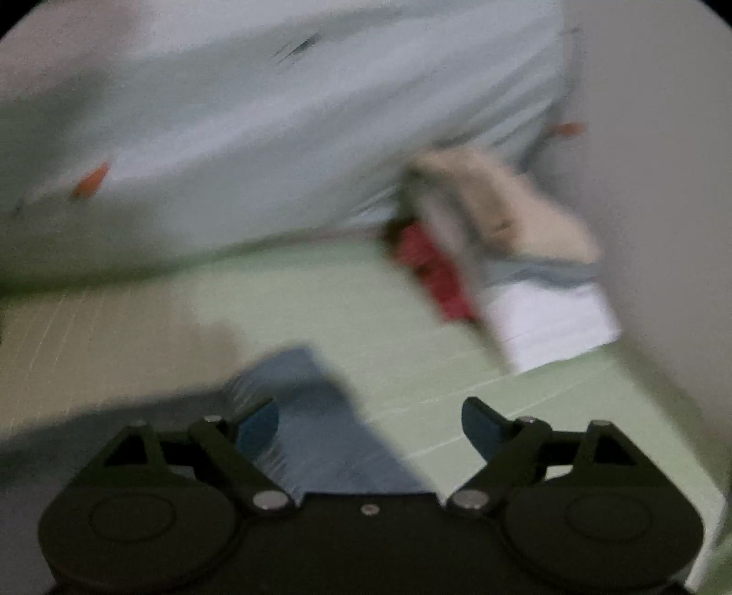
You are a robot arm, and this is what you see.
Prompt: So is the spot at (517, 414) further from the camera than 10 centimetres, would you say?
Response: Yes.

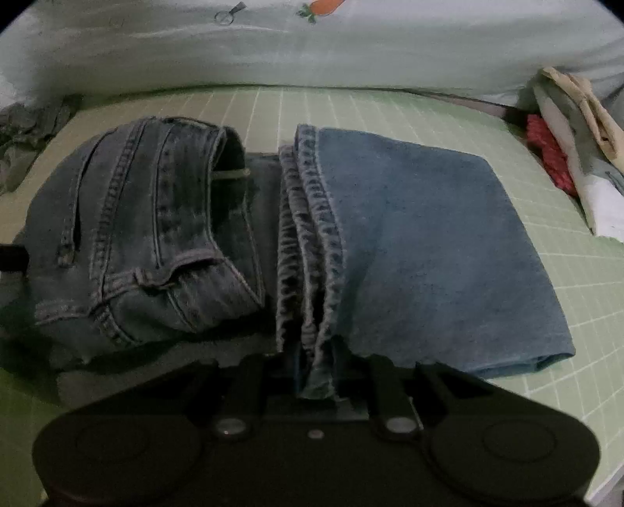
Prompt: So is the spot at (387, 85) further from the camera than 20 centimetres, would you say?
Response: Yes.

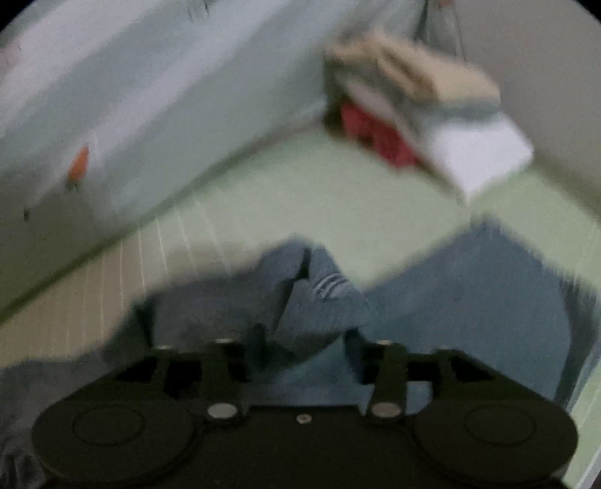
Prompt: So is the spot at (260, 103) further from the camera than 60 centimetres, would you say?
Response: No.

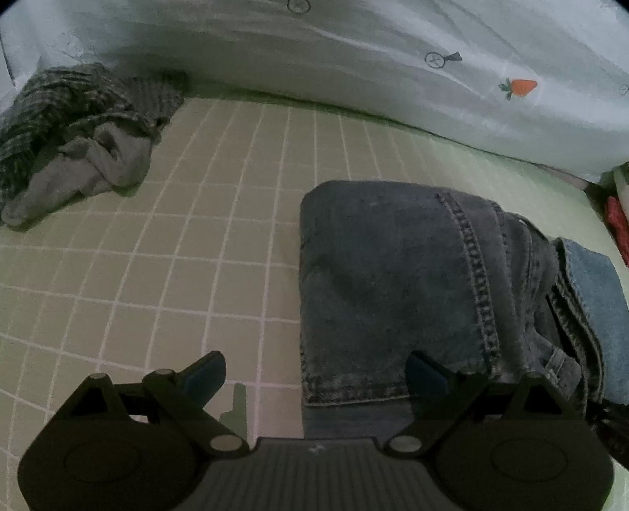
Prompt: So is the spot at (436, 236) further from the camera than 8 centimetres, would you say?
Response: Yes.

